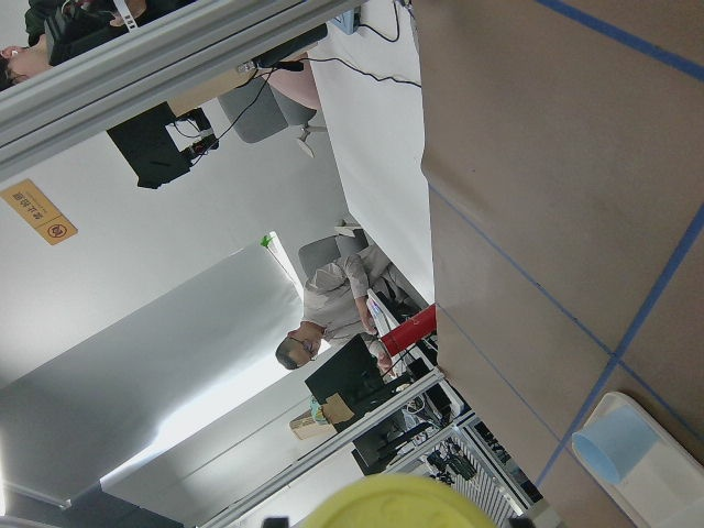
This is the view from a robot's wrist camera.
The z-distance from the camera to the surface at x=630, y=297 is 56.1 centimetres.
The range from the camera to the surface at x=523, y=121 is 56.1 centimetres.
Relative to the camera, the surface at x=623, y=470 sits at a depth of 63.2 centimetres.
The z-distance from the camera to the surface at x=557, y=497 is 117.9 centimetres.
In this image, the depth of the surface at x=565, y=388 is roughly 83.1 centimetres.
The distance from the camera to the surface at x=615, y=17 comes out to 39.4 centimetres.
